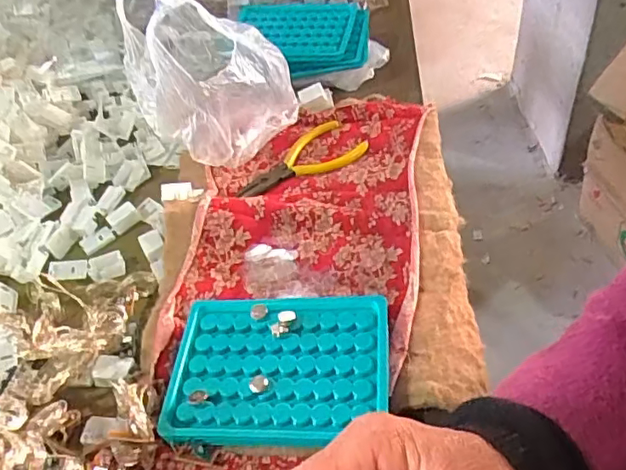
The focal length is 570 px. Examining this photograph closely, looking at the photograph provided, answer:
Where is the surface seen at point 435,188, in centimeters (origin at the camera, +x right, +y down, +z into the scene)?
(10.0, -3.8, 46.3)

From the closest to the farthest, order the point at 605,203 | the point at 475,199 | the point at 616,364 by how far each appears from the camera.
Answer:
the point at 616,364, the point at 605,203, the point at 475,199

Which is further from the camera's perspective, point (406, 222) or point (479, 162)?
point (479, 162)

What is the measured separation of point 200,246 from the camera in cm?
43.9

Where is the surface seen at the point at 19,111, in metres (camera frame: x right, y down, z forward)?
(-0.285, -0.120, 0.557)

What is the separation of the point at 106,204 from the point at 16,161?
96mm

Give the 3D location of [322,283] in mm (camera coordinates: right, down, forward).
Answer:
(7, 35, 414)

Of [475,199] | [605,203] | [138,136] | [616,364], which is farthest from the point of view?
[475,199]

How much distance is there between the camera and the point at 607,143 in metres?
1.110

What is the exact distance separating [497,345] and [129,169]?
837mm

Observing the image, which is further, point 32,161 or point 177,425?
point 32,161

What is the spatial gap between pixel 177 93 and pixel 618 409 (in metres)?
0.346

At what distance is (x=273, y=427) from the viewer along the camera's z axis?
0.328 meters

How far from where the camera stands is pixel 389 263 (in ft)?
1.364

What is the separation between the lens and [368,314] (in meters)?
0.365

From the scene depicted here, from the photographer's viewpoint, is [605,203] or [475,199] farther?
[475,199]

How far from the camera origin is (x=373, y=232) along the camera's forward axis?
438mm

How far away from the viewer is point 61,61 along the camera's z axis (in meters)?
0.642

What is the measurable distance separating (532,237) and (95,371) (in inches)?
45.14

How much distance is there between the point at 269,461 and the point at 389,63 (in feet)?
1.358

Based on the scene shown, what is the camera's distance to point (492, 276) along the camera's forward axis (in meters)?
1.247

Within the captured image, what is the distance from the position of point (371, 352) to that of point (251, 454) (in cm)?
9.2

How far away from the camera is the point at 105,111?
2.021 ft
